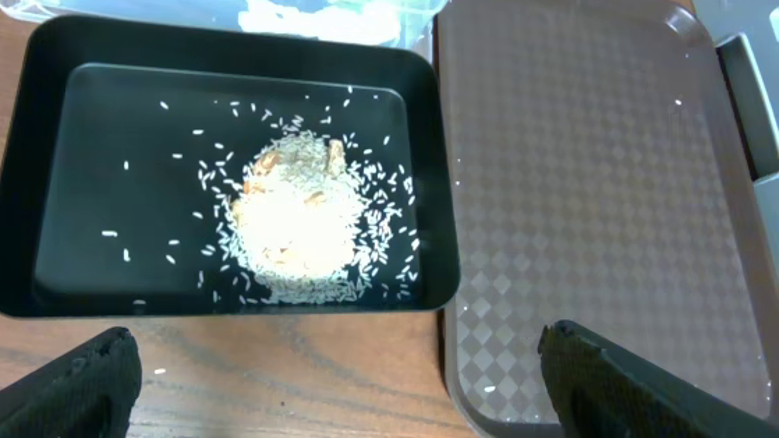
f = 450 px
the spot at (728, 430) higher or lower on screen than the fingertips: Lower.
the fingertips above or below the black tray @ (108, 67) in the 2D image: Below.
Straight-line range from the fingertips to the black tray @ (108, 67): 30 centimetres.
